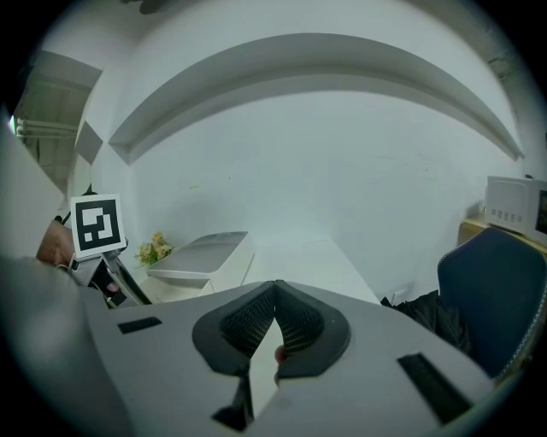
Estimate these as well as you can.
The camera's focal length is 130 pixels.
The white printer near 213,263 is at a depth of 23.0 cm.
